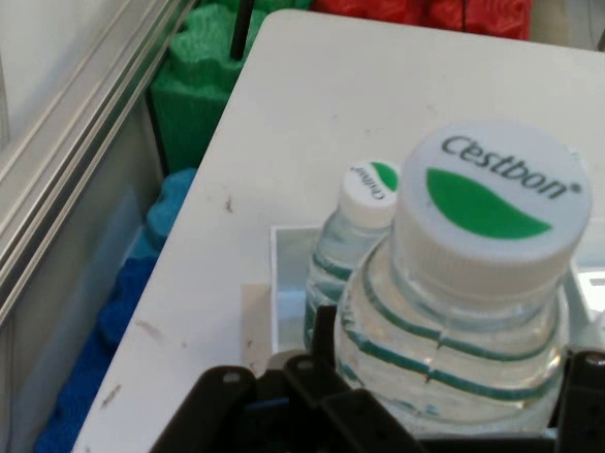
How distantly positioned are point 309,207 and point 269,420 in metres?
0.405

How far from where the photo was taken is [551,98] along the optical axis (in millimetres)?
622

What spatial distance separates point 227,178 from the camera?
0.550 metres

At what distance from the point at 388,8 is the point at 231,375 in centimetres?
74.4

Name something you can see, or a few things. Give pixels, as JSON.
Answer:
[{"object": "white cap", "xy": [492, 221]}]

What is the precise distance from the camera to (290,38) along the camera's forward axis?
679 mm

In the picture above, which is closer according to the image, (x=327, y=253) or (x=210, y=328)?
(x=327, y=253)

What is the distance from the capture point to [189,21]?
0.758 m

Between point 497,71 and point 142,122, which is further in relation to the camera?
point 142,122

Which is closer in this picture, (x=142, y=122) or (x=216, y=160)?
(x=216, y=160)

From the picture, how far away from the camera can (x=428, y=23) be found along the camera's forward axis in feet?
2.616

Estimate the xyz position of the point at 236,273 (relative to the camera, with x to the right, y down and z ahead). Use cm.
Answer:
(-5.1, 3.7, 48.8)

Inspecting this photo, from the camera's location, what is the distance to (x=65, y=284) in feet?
2.527

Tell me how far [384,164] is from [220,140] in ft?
1.019

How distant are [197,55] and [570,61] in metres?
0.408

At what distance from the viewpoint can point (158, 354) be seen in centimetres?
44.5

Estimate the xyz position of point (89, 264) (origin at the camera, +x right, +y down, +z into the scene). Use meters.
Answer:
(-0.278, 0.050, 0.820)

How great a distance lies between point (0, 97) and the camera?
58.0 cm
